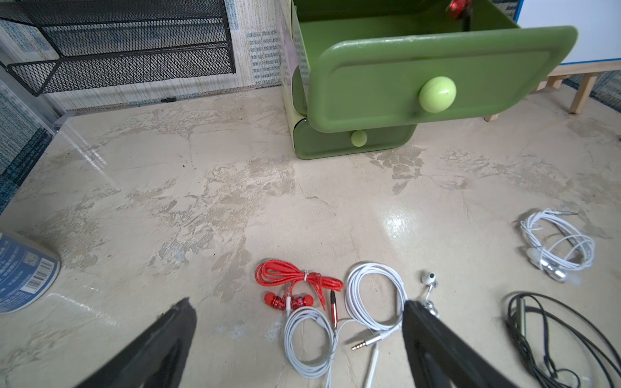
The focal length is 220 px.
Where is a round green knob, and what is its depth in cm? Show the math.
Location: (438, 92)
Endpoints: (430, 80), (445, 109)
Size in pixels = sqrt((445 - 430)**2 + (109 - 80)**2) = 33 px
Physical size ~ 2.3 cm
Depth = focal length * physical size / size in pixels = 220 * 2.3 / 33 = 15.3 cm
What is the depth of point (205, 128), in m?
0.42
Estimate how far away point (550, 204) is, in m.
0.30
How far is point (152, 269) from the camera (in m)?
0.26
